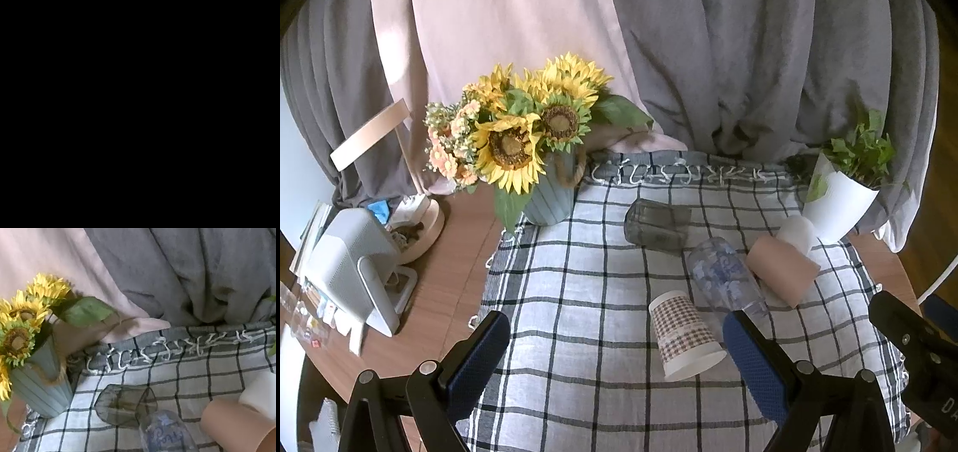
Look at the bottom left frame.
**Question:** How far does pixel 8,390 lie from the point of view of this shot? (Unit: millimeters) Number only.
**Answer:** 400

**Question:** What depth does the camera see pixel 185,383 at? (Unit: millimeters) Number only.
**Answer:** 514

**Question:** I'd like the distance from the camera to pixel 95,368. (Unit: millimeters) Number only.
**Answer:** 643

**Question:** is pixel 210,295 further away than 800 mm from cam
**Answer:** No

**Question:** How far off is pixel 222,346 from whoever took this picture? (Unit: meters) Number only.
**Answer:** 0.569

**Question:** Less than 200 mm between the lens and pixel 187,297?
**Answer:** No

